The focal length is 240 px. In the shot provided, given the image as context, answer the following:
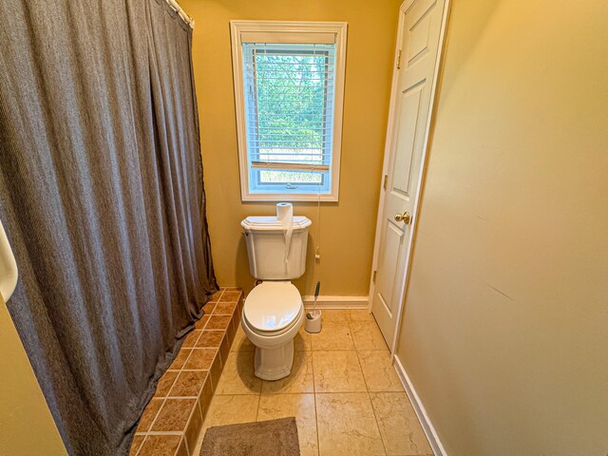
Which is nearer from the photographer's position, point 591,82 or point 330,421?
point 591,82

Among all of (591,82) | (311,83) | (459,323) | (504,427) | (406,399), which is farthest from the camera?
(311,83)

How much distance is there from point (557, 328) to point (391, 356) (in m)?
1.11

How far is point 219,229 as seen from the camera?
1.84 meters

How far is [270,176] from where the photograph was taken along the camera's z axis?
1833mm

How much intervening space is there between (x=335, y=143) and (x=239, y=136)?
666mm

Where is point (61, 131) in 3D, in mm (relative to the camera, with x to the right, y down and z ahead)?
(-686, -273, 681)

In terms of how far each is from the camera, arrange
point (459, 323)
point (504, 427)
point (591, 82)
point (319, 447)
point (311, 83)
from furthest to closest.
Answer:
point (311, 83) > point (319, 447) > point (459, 323) > point (504, 427) > point (591, 82)

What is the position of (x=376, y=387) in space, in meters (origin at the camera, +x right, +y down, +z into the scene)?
(0.41, 0.91, 1.37)

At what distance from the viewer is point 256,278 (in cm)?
171

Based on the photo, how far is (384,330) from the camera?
1.69 metres

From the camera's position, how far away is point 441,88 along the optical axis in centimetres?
105

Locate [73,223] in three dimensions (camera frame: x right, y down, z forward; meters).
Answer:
(-0.69, -0.01, 0.72)

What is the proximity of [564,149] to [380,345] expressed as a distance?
1.49m

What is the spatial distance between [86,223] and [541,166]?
51.4 inches

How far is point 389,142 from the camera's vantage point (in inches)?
63.7

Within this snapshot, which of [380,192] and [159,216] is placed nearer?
[159,216]

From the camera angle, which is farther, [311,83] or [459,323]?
[311,83]

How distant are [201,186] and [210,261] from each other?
565 mm

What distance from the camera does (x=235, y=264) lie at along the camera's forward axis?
1.92 m

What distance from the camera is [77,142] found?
72 centimetres

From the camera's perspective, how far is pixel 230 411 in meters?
1.23

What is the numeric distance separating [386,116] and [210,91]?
1.18m
